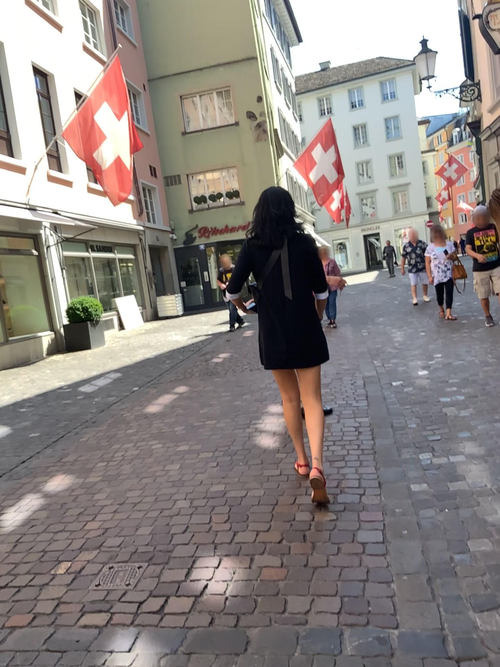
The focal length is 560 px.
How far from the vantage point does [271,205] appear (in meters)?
3.00

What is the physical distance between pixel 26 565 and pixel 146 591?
0.74 m

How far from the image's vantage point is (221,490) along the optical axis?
131 inches

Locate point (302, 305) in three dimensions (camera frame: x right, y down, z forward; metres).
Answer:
(0.28, -0.15, 3.05)

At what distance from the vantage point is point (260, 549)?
2.56m

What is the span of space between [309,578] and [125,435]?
2855 millimetres

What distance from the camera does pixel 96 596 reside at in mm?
2342

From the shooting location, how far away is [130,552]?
2693 millimetres

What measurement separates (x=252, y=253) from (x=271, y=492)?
1.37 metres

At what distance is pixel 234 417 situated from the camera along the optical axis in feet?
16.4

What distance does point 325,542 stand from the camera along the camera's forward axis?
258 centimetres

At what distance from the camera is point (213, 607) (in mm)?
2170

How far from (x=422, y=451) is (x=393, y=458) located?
21cm

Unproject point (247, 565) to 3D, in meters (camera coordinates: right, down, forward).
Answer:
(-0.02, 1.02, 2.44)

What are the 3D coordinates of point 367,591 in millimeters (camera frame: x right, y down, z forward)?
(454, 1015, 2178)

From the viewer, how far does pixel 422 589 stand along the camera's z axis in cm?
216
